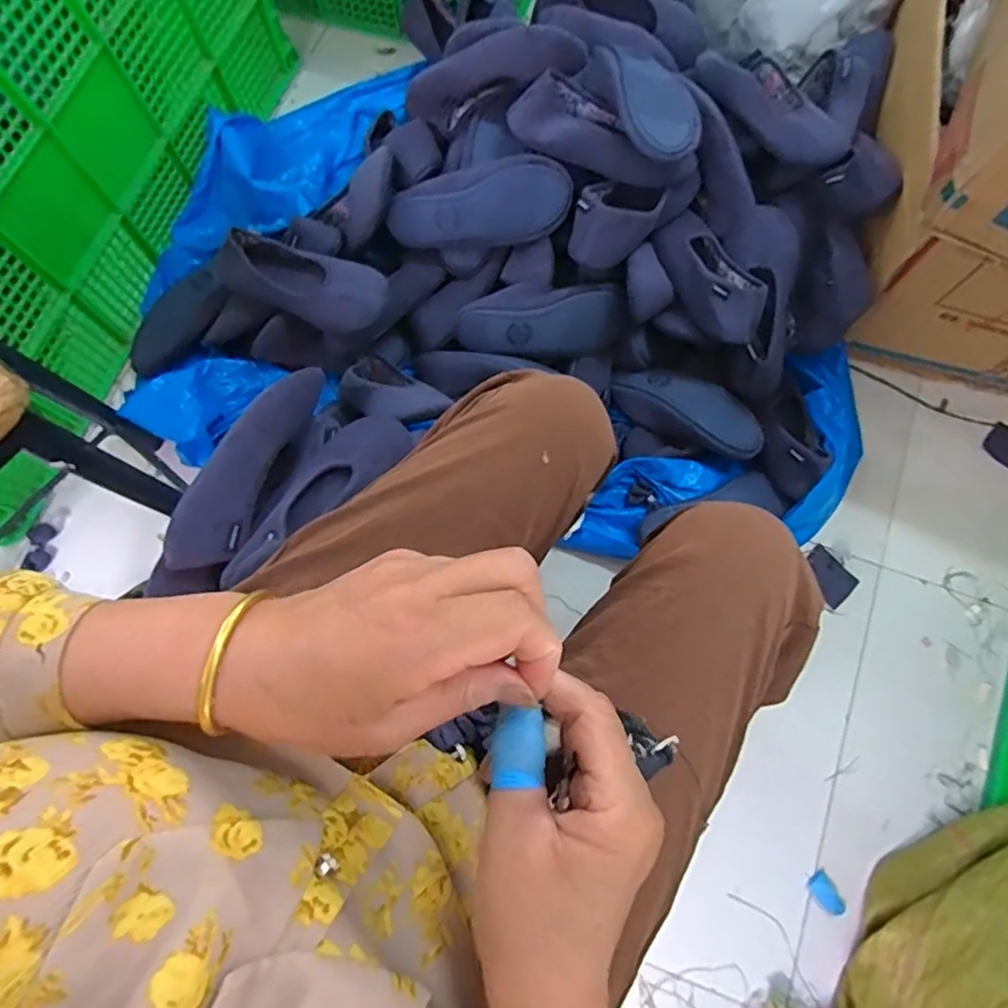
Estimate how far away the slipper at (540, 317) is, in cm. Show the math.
Opposite edges: (456, 324), (626, 322)
Real span across the view ≈ 24.3 cm
Span in pixels = √((626 - 456)² + (324 - 322)²) = 170 px
Focal length ≈ 610 px
Depth = focal length × real span / span in pixels = 610 × 24.3 / 170 = 87.2 cm
